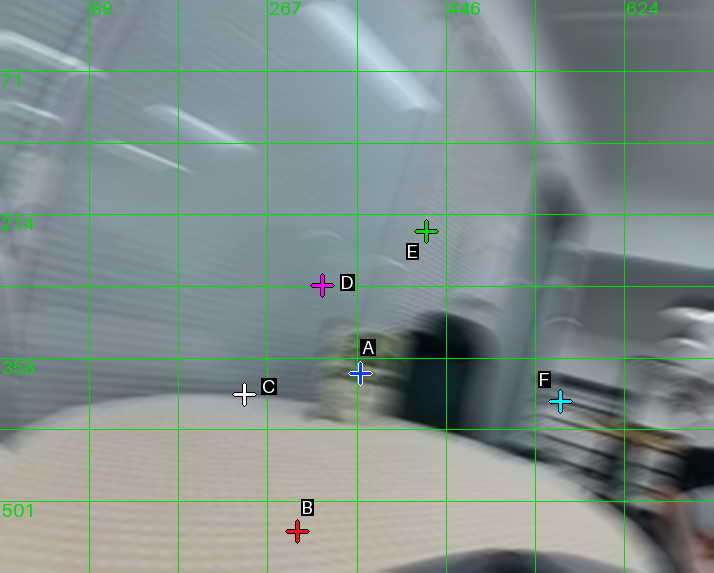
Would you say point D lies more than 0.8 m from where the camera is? Yes
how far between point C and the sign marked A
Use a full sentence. distance from point C to the sign marked A is roughly 0.4 m
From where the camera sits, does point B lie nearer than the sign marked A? Yes
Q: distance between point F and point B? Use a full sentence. From point F to point B it is 3.3 m.
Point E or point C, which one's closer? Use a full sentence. Comparing how far point C and point E are from the camera, the nearer is point C.
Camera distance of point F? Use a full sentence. Point F lies at roughly 3.0 m from the camera.
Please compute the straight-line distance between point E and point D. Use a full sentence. The distance of point E from point D is about 0.5 m.
